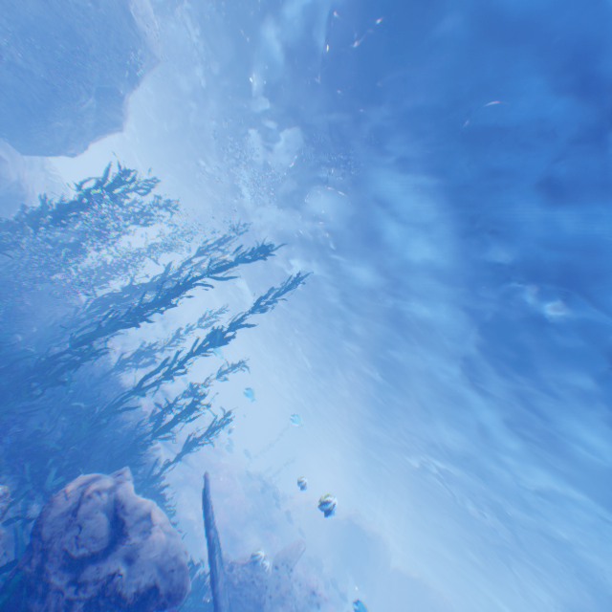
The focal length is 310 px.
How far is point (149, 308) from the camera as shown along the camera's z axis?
828 cm

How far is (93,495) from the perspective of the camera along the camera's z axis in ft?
17.6

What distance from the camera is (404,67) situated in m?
8.46

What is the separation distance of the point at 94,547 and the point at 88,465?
4332 mm

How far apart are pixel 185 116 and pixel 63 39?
1045 cm

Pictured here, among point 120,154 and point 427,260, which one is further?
point 120,154

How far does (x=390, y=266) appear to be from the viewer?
1324cm

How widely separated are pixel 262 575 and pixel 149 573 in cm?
705

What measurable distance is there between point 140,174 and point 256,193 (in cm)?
3057

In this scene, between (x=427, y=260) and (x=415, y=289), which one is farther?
(x=415, y=289)

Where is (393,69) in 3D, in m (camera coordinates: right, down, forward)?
(2.50, -6.75, 8.73)

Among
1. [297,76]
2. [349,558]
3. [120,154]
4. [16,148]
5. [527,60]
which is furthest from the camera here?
[120,154]

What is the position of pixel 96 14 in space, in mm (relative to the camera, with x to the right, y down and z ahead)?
(-7288, -10110, 10625)

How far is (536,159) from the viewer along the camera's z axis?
24.0ft

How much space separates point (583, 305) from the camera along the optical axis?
827 cm

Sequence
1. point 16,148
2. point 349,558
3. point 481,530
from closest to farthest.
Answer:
point 16,148 < point 481,530 < point 349,558

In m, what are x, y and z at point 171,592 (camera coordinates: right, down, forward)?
(-2.38, 5.08, 5.43)

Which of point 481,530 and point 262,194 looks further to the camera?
point 481,530

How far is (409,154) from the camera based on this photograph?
32.0 ft

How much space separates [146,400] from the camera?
22.6 meters

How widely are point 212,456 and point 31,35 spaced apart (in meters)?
28.2

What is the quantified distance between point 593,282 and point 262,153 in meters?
14.7

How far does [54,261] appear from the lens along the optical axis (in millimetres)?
9406
